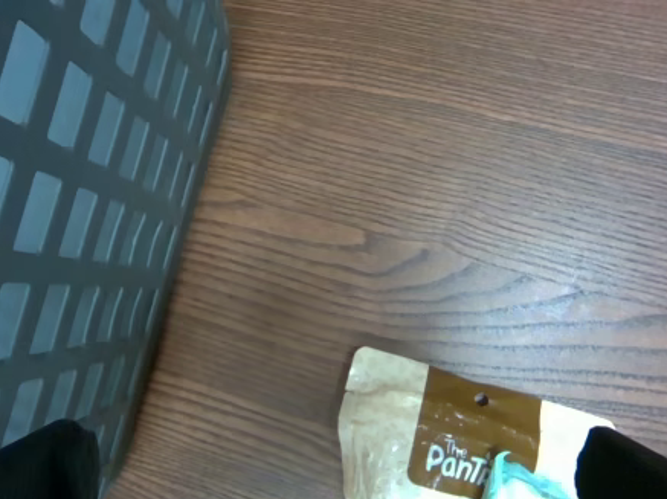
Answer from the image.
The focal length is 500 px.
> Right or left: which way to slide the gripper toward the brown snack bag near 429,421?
Right, judging by the image.
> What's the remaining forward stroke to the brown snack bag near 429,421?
Approx. 0.138 m.
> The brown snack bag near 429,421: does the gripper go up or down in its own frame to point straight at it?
You'd move down.
